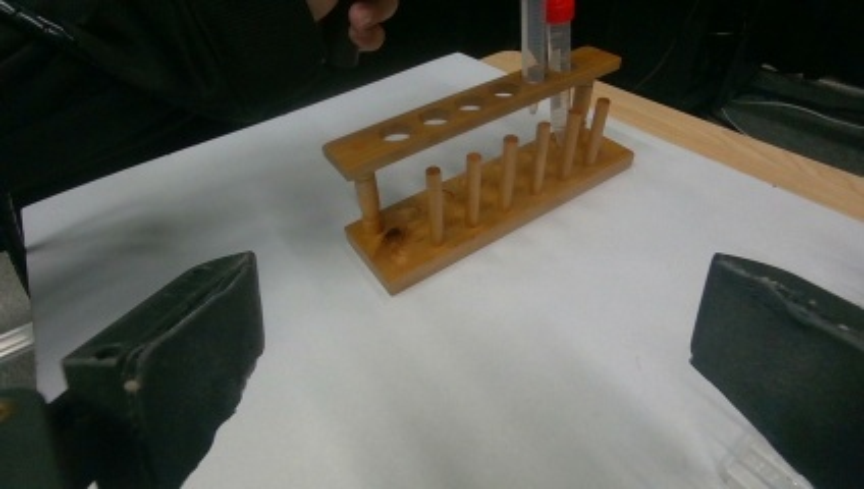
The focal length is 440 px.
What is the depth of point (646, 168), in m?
0.379
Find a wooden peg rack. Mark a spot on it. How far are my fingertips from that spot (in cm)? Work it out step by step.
Where the fingertips would meet: at (466, 269), depth ≈ 11.2 cm
Wooden peg rack: at (408, 239), depth ≈ 31.0 cm
Ahead = object depth - fingertip depth = 31.0 - 11.2 = 19.8 cm
Right of the fingertips ≈ -2.5 cm
Down from the fingertips ≈ -1.0 cm
Total distance = sqrt(ahead^2 + right^2 + down^2) = sqrt(19.8^2 + (-2.5)^2 + (-1.0)^2) = 20.0 cm
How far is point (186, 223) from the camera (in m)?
0.364
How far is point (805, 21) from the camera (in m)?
1.630
